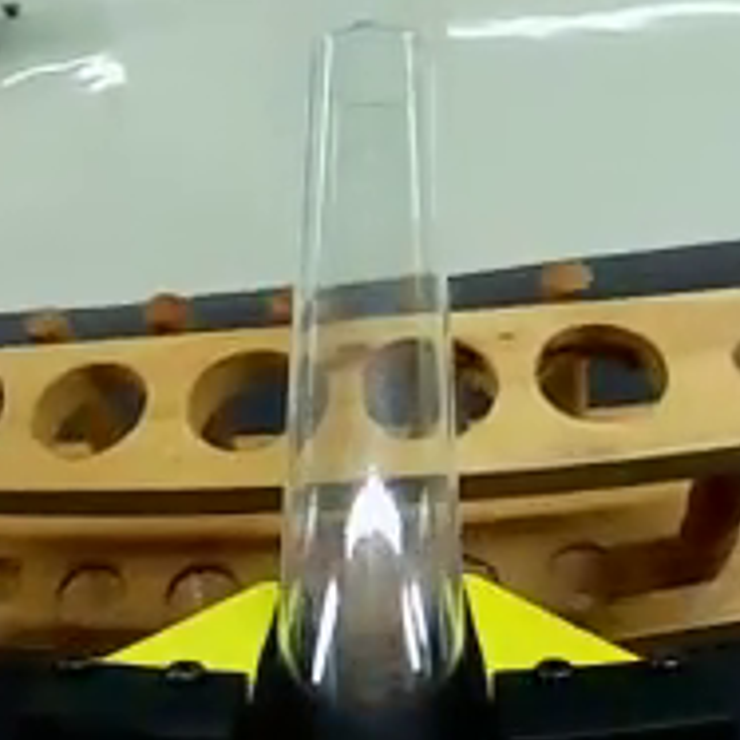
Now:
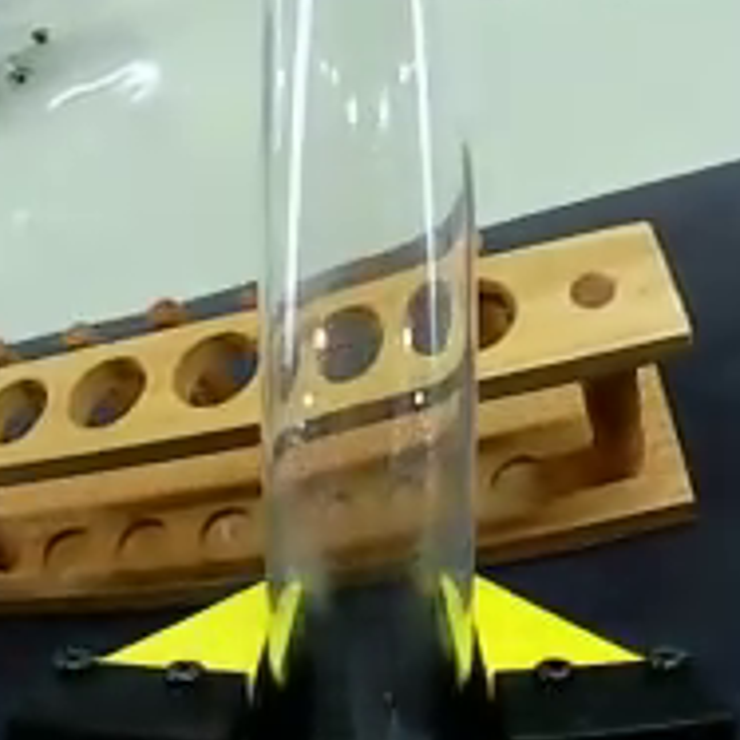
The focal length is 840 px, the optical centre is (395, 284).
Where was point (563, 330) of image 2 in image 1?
[730, 405]
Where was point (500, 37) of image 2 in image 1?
[474, 85]
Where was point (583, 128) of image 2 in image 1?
[547, 188]
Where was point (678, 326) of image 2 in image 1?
out of view
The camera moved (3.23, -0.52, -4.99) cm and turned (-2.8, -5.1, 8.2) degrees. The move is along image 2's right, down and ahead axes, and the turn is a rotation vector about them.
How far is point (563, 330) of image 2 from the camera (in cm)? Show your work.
In image 1: (730, 405)
Lens distortion: too large to triangulate
Depth by eye ~ 17.2 cm
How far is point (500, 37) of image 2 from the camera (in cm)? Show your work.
In image 1: (474, 85)
Lens distortion: too large to triangulate
Depth by eye ~ 206.3 cm
